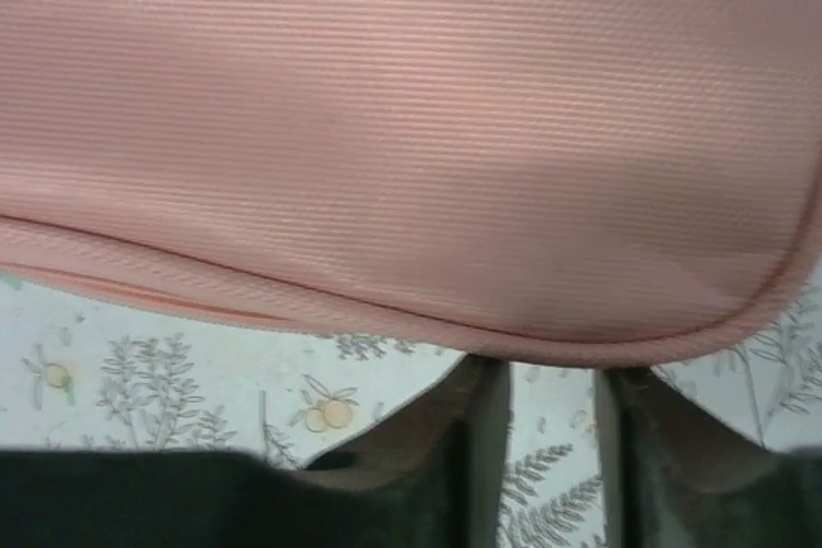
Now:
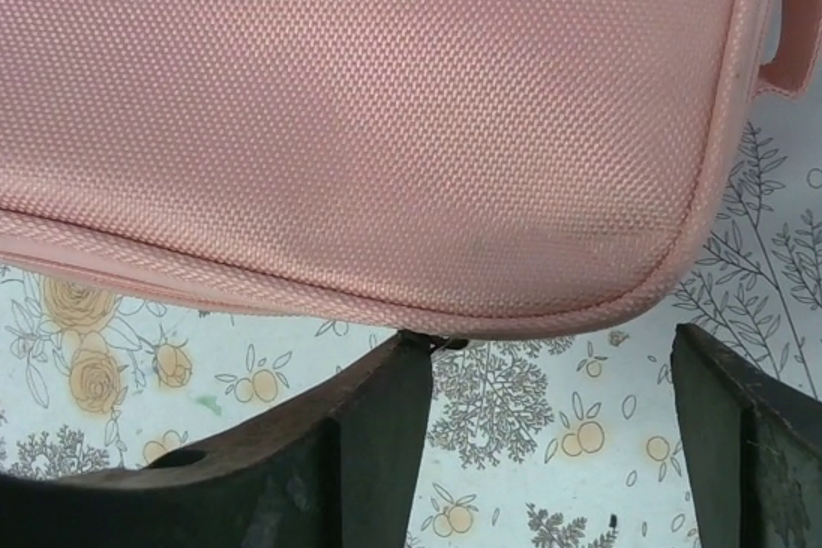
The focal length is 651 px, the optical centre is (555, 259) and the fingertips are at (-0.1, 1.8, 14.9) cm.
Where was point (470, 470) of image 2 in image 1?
[349, 361]
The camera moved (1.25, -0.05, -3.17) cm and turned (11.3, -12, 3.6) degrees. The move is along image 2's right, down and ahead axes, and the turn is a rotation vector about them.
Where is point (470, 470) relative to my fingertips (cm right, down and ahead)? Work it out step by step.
Match in image 1: (349, 361)
Lens distortion: small
With the camera's turn undone = (349, 361) rotated by (-11.3, 12, -3.6) degrees = (496, 500)
Parallax in y = 500 - 470 = 30 px
Pixels from centre = 500 - 259 = 241 px
Depth = (focal length * move down - pixels from centre * move ahead) / parallax = (651 * (-0.05) - 241 * (-3.17)) / 30 = (-32.55 - (-763.97)) / 30 = 731.42 / 30 = 24.4 cm
Right of the camera = (x - centre x) * depth / focal length = (470 - 555) * 24.4 / 651 = -3.2 cm
Down from the camera = (y - centre y) * depth / focal length = (470 - 259) * 24.4 / 651 = 7.9 cm
From the fingertips = (right, down, depth) - fingertips = (-3.2, 7.9, 24.4) - (-0.1, 1.8, 14.9) = (-3.1, 6.1, 9.5) cm
Is that point where the fingertips would close? no
